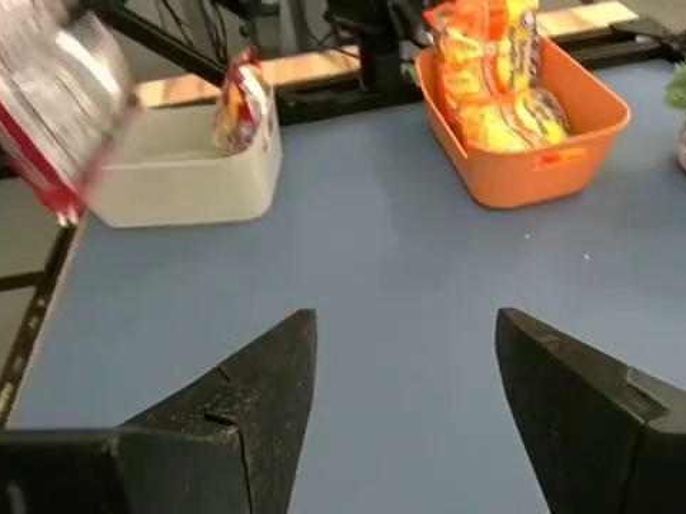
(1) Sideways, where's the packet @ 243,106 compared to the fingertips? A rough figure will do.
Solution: left: 126mm
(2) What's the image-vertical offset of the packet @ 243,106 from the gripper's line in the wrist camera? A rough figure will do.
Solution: up: 33mm
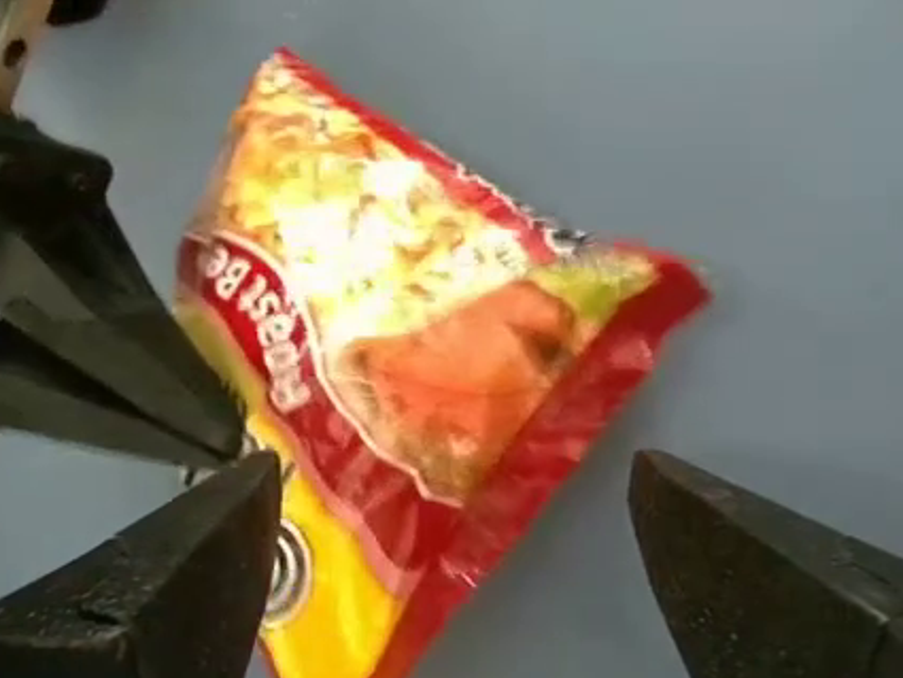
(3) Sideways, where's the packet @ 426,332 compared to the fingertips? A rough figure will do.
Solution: left: 7mm
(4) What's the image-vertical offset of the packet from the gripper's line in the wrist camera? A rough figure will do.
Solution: up: 15mm
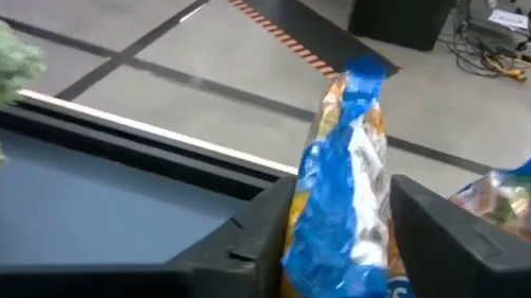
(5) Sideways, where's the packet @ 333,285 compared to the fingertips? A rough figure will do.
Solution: left: 7mm
